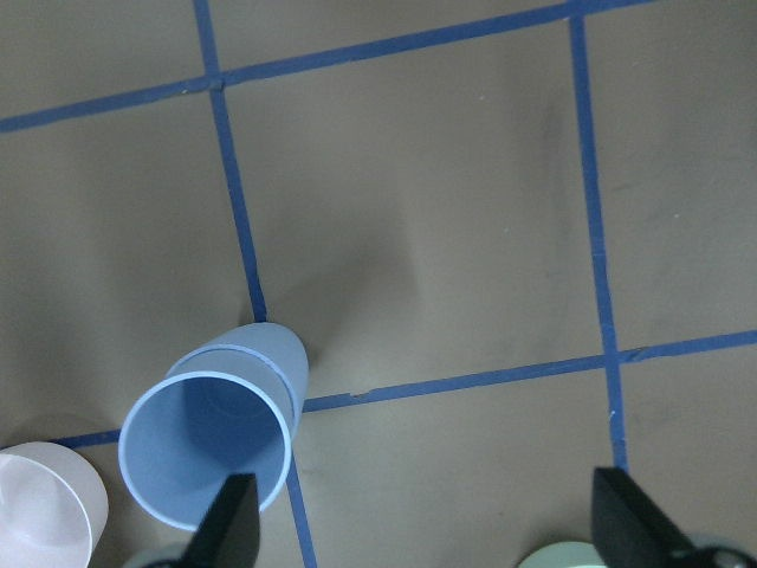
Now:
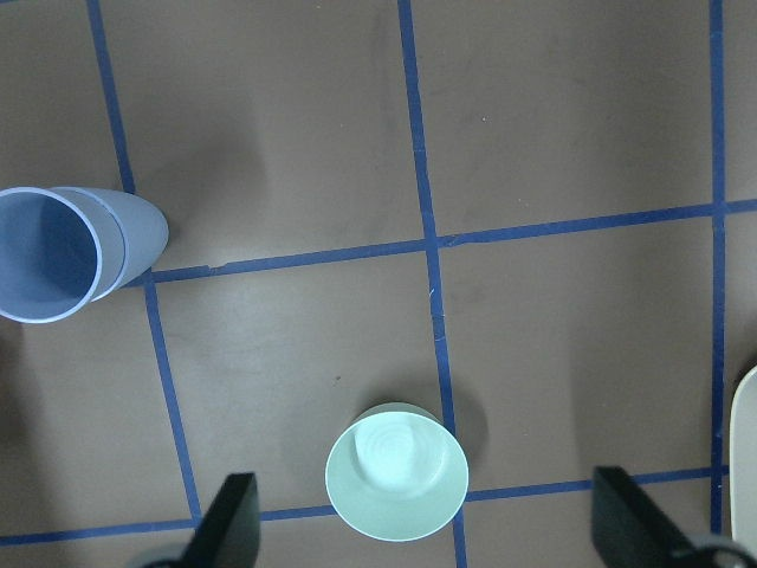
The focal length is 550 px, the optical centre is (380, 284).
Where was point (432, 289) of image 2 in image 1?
[612, 411]
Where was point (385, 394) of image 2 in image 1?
[555, 531]
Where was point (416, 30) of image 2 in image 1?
[596, 119]
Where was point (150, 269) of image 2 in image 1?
hidden
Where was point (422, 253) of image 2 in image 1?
[601, 371]
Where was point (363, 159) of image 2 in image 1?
[532, 267]
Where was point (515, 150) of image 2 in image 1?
[712, 250]
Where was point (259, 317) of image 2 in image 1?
[409, 449]
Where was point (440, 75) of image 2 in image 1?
[624, 168]
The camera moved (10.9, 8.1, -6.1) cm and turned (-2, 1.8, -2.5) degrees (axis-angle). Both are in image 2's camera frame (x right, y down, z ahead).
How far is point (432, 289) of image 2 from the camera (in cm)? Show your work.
In image 1: (612, 411)
Lens distortion: small
With the camera's turn undone = (612, 411) rotated by (2, -1.8, 2.5) degrees = (585, 399)
Disparity in x = 585 - 432 = 153 px
Pixels from centre = 585 - 380 = 205 px
Depth = (focal length × move right - pixels from centre × move ahead) / disparity = (550 × 10.9 - 205 × (-6.1)) / 153 = (5995 - (-1250.5)) / 153 = 7245.5 / 153 = 47.4 cm
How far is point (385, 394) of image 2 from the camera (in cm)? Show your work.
In image 1: (555, 531)
Lens distortion: small
With the camera's turn undone = (555, 531) rotated by (2, -1.8, 2.5) degrees = (523, 513)
Disparity in x = 523 - 385 = 138 px
Pixels from centre = 523 - 380 = 143 px
Depth = (focal length × move right - pixels from centre × move ahead) / disparity = (550 × 10.9 - 143 × (-6.1)) / 138 = (5995 - (-872.3)) / 138 = 6867.3 / 138 = 49.8 cm
